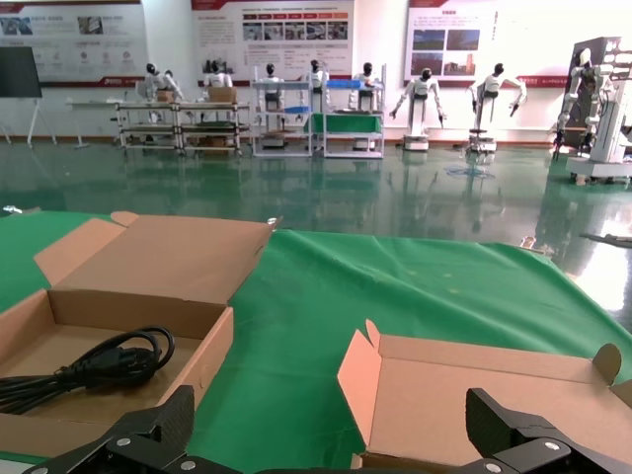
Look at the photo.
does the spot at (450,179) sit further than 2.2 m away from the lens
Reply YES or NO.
YES
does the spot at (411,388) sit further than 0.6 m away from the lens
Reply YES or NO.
NO
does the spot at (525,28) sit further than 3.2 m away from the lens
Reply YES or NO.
YES
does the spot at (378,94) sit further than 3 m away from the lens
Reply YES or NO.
YES
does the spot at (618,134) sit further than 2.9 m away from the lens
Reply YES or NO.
YES
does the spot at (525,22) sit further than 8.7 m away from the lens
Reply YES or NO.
NO
